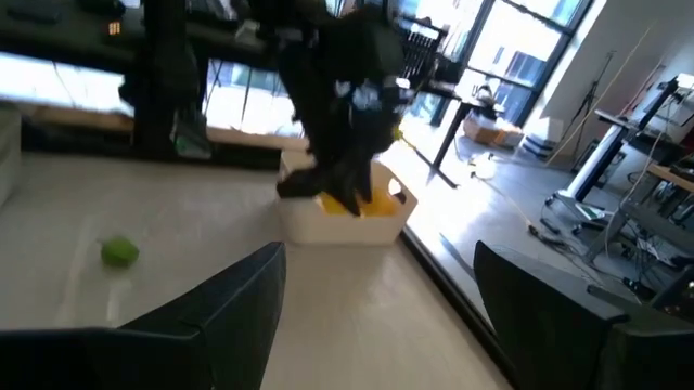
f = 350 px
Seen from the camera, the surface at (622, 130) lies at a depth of 314.9 centimetres.
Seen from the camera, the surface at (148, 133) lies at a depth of 52.2 centimetres.
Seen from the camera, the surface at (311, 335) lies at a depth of 36.8 centimetres.
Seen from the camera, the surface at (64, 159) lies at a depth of 48.6 centimetres.
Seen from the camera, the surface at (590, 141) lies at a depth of 515.6 centimetres.
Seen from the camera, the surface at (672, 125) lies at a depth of 266.7 centimetres.
